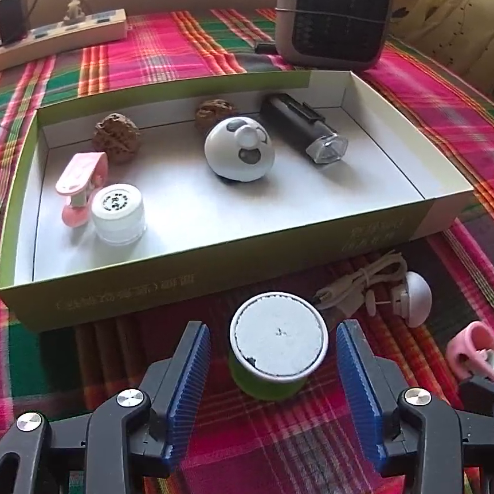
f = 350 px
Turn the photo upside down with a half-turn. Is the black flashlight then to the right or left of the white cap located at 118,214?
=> Left
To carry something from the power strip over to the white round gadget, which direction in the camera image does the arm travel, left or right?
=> Right
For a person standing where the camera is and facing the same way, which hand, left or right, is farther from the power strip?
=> Right
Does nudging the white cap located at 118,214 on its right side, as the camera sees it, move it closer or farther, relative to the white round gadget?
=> Farther
